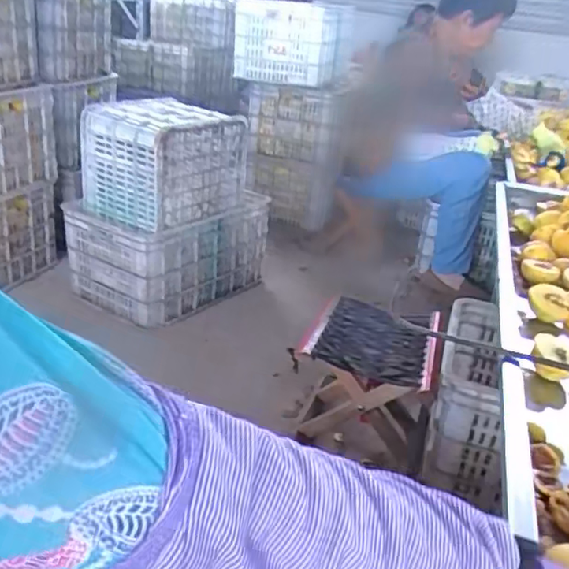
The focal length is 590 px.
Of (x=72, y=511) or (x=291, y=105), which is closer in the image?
(x=72, y=511)

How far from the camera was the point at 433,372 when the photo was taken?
42.02 inches

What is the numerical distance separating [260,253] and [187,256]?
1.129 feet

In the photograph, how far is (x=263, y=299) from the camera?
1722 mm

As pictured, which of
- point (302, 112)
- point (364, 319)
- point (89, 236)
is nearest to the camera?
point (364, 319)

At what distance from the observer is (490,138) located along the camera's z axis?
2.01 meters

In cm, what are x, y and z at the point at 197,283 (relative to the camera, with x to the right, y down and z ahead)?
(-24.4, -0.3, 166.2)

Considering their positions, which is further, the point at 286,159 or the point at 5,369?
the point at 286,159

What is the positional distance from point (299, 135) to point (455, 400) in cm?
145.3

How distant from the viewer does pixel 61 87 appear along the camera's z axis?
1.73 m

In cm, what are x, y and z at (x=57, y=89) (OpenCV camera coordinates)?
(-66.2, -57.0, 173.1)

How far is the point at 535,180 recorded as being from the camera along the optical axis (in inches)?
72.50

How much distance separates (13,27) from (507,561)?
1.75 m

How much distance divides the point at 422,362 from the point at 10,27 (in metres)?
1.37

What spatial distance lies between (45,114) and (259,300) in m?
0.83

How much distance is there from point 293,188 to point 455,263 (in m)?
0.71

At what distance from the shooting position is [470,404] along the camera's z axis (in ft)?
3.27

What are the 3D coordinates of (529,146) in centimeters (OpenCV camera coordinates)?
(87.4, -49.1, 211.8)

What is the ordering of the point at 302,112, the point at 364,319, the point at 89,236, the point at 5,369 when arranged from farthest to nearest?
1. the point at 302,112
2. the point at 89,236
3. the point at 364,319
4. the point at 5,369

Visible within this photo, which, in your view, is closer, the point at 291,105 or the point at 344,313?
the point at 344,313

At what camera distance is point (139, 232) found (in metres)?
1.53

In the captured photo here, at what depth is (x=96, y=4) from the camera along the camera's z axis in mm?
1919

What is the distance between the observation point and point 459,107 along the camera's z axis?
2.21 metres
